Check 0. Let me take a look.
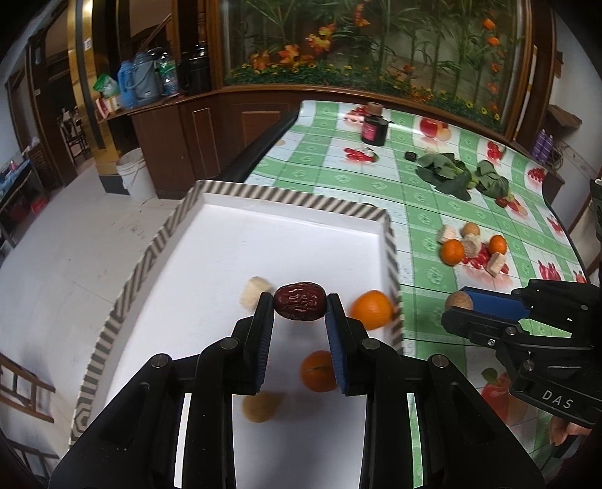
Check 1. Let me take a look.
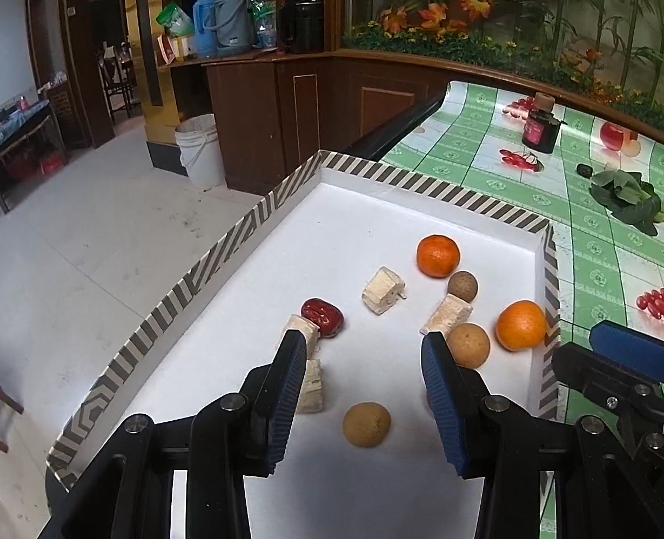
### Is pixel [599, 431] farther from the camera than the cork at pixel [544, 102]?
no

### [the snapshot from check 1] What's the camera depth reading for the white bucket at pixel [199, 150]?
64.2 in

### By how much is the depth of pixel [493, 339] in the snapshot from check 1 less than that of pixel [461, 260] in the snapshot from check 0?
1.5 in

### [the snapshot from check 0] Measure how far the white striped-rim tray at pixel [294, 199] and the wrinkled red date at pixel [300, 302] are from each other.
6.3 in

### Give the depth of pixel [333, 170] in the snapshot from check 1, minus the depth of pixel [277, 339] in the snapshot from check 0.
5.2 in

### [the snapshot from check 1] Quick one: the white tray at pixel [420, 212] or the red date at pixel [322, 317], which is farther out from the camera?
the white tray

